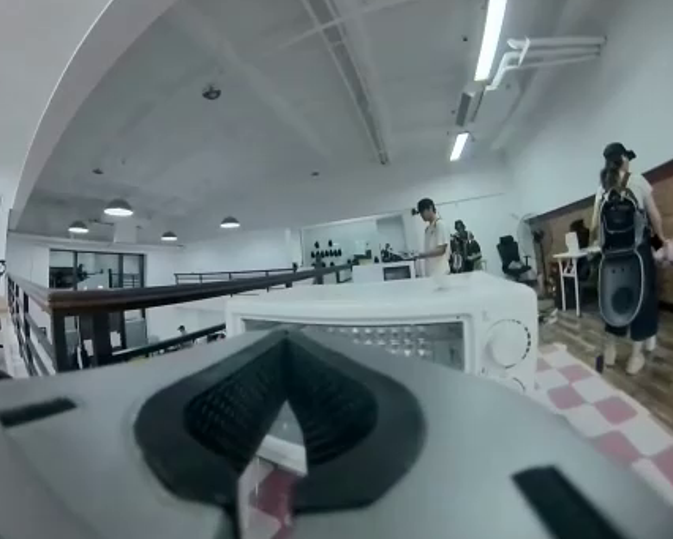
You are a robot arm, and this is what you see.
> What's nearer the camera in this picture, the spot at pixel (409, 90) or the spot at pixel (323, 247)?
spot at pixel (409, 90)
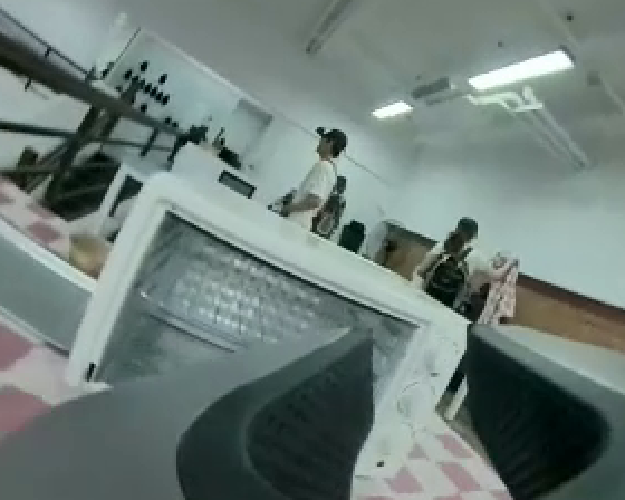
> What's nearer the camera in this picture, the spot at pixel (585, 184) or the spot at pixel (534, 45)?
spot at pixel (534, 45)
